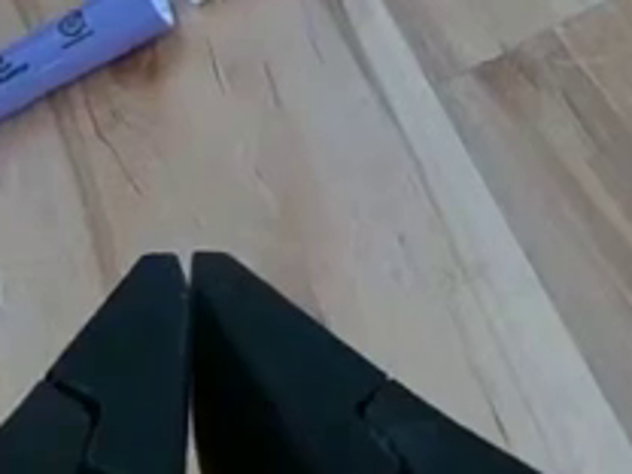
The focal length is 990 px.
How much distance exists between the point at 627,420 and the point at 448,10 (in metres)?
0.100

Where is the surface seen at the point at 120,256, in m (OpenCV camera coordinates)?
(-0.051, 0.005, 0.252)

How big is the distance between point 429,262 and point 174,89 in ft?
0.279

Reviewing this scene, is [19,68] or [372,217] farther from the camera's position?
[19,68]

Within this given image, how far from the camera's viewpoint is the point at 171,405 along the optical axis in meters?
0.071

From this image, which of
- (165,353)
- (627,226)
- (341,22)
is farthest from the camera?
(341,22)

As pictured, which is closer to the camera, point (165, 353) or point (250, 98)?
point (165, 353)

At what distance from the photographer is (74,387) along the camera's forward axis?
0.238ft

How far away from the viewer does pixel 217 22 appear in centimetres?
26.7

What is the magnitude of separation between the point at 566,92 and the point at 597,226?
3.1 cm

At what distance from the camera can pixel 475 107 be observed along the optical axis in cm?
23.4

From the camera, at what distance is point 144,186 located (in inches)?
10.12

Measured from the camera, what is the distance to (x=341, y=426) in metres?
0.070

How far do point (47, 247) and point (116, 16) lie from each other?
66 millimetres

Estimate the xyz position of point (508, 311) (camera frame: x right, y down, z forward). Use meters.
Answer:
(0.037, 0.014, 0.218)

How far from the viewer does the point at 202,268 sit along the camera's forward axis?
0.100m

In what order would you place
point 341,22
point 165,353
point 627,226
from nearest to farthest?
point 165,353, point 627,226, point 341,22

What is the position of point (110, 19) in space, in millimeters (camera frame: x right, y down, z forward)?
(-56, -59, 261)

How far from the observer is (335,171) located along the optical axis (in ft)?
0.788

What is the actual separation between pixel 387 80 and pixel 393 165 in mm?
22

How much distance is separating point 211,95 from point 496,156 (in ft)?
0.247

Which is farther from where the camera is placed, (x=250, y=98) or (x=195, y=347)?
(x=250, y=98)

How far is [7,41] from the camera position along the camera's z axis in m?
0.292
